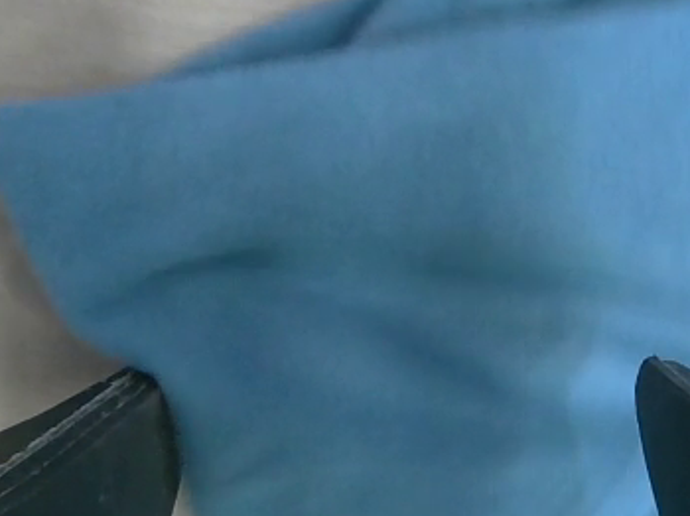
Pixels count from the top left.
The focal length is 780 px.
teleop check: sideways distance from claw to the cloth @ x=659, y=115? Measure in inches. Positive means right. +2.3
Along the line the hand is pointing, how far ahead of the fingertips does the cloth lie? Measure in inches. 2.7
